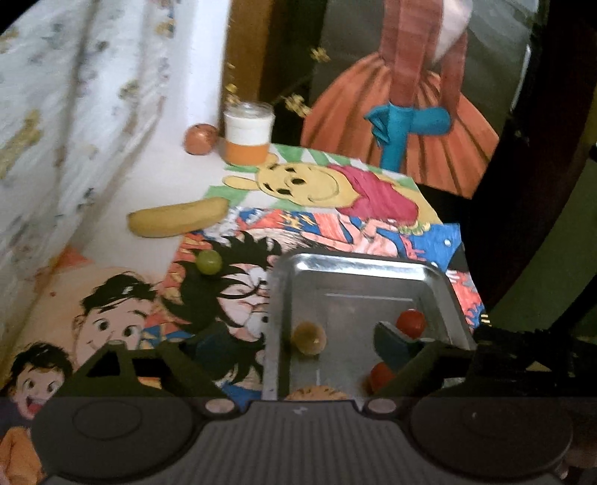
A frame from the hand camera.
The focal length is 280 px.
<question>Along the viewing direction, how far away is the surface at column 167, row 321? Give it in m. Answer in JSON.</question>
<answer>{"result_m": 0.224}</answer>
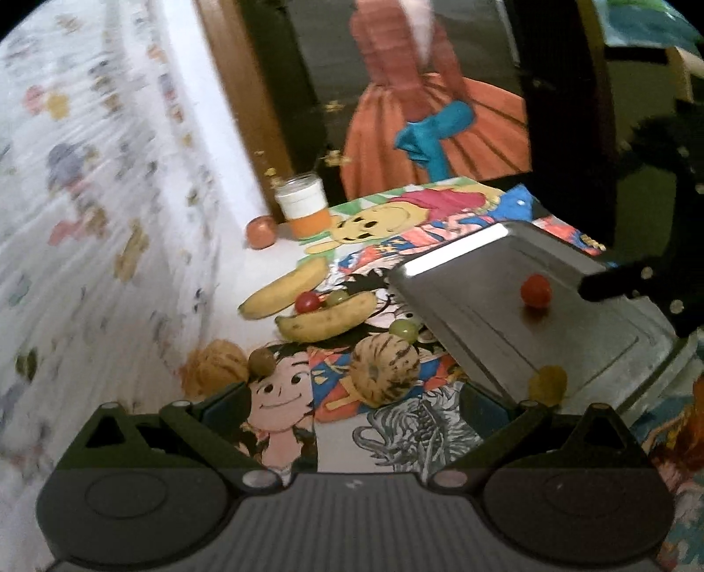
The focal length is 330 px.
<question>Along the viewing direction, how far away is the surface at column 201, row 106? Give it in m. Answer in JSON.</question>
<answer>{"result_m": 0.514}</answer>
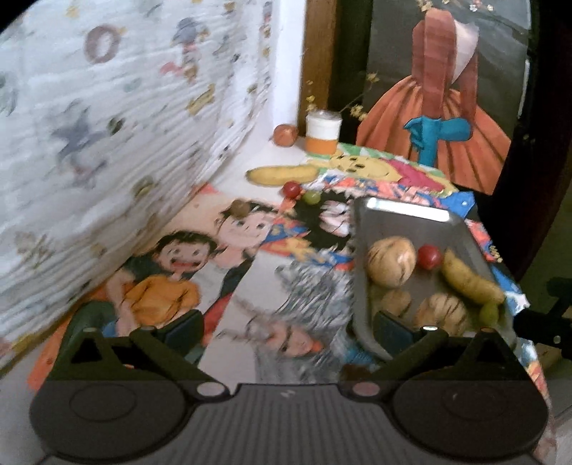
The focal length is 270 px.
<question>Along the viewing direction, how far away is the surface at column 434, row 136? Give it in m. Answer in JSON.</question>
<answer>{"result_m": 0.782}</answer>
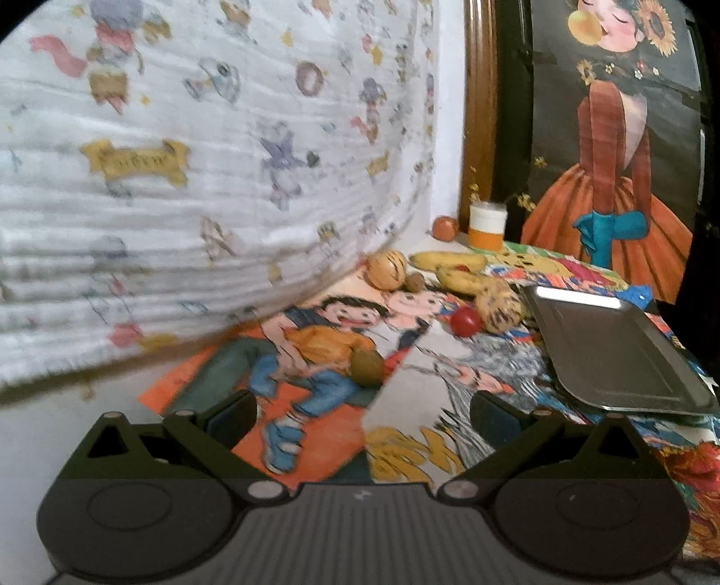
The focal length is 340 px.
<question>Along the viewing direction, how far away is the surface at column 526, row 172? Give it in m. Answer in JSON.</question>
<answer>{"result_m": 0.854}</answer>
